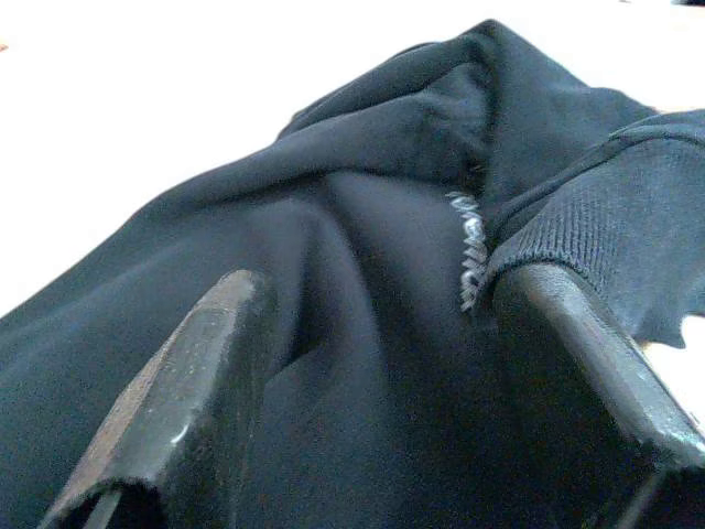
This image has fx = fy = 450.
For my depth test, please say which of point 614,358 and point 444,65 is the farther object. Answer: Point 444,65.
From the camera's viewpoint, is point 479,87 closer in than point 573,403? Reply YES or NO. Answer: NO.
How far are point 444,65 and point 614,358 from each other? Answer: 17.9 cm.
Compare the depth of point 237,445 and point 544,121; which is closer to the camera? Answer: Point 237,445.
Range to point 523,164? Answer: 17.2 cm.
Tell me how far it is between point 544,121 and point 523,164. Answer: 2.4 cm.
Measure how far point 479,87 and point 237,445 are from each other. Answer: 18.2 cm.
